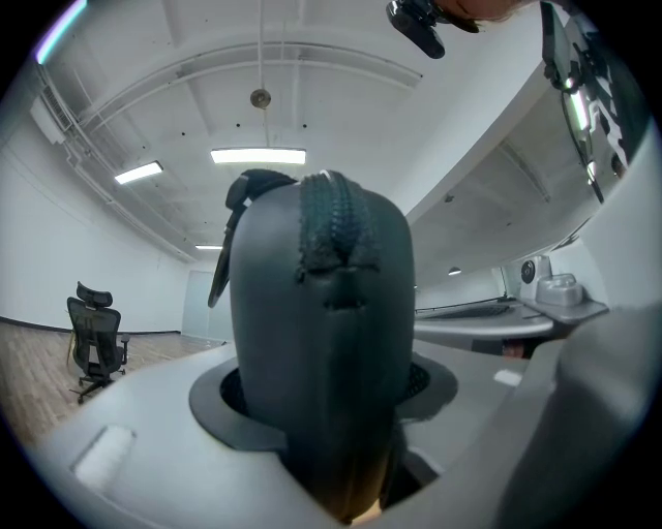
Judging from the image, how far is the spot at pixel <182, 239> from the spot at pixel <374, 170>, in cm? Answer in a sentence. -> The direct distance between the spot at pixel <182, 239> and the spot at pixel <374, 170> works out to 611.0 cm.
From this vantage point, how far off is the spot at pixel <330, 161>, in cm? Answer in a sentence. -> The spot at pixel <330, 161> sits 263.5 cm from the camera.
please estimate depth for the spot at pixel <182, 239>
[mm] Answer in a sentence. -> From where the picture was taken, the spot at pixel <182, 239> is about 4132 mm away.
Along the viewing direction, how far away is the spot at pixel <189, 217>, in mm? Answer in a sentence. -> From the lens, the spot at pixel <189, 217> is about 3825 mm away.
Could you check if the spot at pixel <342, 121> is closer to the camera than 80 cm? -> No
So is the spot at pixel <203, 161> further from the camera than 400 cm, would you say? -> No
